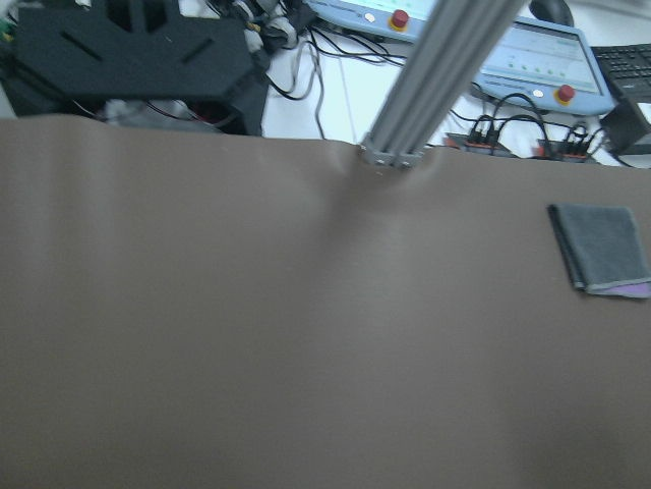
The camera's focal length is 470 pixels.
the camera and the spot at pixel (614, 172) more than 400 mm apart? Yes
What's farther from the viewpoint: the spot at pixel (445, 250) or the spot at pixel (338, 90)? The spot at pixel (338, 90)
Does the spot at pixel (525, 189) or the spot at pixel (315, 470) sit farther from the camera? The spot at pixel (525, 189)
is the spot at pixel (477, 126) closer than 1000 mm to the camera Yes
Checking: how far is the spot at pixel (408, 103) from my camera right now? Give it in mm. 484 mm
